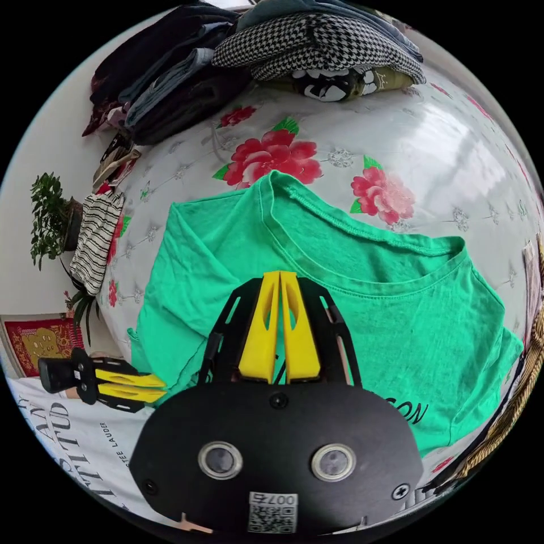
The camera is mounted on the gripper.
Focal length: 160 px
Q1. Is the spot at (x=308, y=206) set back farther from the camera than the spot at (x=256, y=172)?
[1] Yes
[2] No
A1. 2

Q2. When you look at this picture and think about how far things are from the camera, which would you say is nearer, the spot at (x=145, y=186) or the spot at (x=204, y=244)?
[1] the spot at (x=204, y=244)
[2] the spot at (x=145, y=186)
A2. 1

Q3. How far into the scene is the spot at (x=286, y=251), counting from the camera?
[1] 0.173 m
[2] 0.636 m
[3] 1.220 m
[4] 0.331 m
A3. 1

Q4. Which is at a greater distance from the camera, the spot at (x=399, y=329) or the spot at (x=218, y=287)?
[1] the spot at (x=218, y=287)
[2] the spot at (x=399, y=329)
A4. 1

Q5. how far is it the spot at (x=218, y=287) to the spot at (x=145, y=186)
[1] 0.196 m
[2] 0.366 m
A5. 2

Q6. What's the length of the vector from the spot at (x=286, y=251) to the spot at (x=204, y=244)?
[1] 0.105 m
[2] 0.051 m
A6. 1

